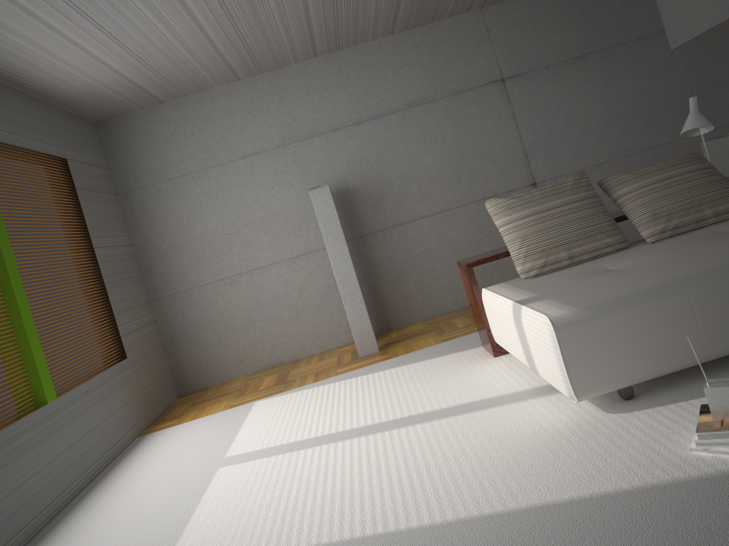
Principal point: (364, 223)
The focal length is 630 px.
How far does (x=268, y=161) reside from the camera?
696 centimetres

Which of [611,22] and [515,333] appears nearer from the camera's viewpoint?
[515,333]

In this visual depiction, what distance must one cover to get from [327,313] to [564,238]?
3.32 m

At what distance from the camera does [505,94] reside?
703cm

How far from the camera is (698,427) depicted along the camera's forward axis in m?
2.38

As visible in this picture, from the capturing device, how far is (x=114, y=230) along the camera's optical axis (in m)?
6.49

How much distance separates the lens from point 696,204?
4.23 meters

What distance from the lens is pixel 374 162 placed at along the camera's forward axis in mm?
6983

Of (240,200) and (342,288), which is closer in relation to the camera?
(342,288)

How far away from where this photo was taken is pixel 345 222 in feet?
22.9

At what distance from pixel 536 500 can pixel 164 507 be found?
220 centimetres

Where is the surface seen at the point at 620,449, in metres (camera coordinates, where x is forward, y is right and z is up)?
(2.61, 1.06, -0.94)

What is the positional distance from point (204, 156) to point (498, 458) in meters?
5.04

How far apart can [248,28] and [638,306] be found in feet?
13.1

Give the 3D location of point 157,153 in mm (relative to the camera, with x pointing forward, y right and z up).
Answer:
(6927, -2277, 766)

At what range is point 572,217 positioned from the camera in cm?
437

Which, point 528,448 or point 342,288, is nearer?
point 528,448

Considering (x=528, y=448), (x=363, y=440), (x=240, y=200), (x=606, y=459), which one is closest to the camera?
(x=606, y=459)

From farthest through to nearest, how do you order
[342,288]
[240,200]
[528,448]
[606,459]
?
[240,200], [342,288], [528,448], [606,459]

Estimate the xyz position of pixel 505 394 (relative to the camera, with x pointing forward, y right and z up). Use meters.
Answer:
(3.71, 0.83, -1.02)

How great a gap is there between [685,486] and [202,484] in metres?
2.69

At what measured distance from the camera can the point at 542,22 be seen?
277 inches

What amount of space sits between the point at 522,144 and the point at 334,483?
483cm
